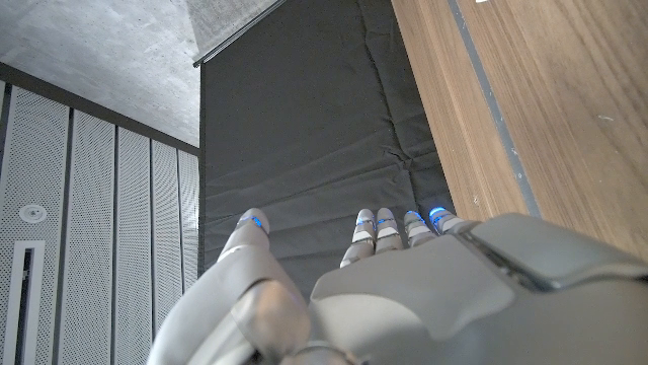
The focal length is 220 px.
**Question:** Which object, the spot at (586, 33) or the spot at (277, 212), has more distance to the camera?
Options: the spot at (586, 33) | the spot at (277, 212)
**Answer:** the spot at (277, 212)

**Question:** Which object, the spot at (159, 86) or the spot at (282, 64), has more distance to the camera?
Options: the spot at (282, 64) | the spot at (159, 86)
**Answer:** the spot at (159, 86)

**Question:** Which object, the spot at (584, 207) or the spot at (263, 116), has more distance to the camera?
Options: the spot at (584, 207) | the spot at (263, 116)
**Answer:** the spot at (263, 116)

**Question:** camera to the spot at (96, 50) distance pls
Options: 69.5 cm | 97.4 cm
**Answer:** 97.4 cm

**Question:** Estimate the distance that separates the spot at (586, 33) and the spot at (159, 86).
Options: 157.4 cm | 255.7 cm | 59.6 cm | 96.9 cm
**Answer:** 157.4 cm

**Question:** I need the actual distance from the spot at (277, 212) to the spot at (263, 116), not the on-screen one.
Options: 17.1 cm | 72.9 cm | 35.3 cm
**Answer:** 35.3 cm

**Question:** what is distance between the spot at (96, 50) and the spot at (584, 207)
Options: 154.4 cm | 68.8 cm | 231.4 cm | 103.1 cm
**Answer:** 154.4 cm

